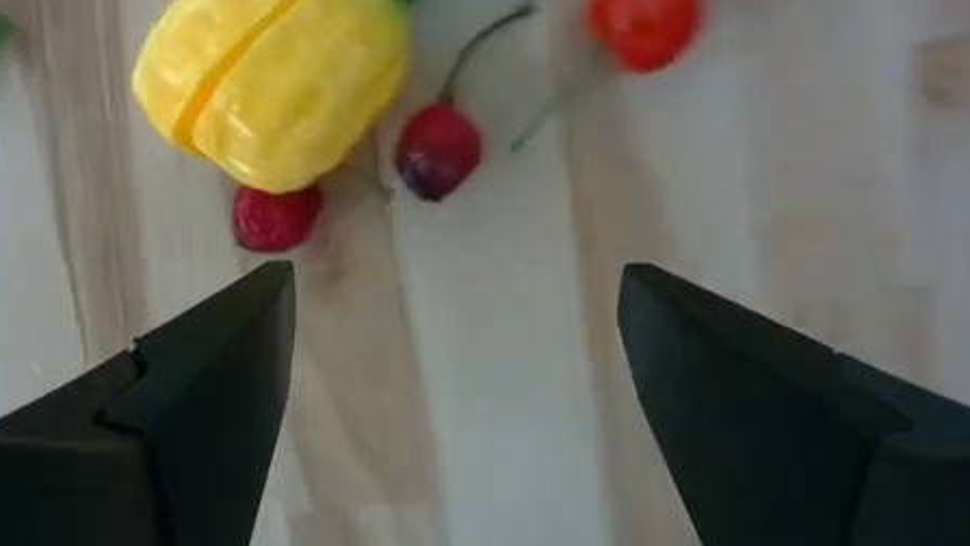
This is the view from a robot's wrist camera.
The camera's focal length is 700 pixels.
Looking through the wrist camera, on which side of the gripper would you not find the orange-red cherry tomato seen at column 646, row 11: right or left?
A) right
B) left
B

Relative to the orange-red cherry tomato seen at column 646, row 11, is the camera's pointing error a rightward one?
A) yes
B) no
B

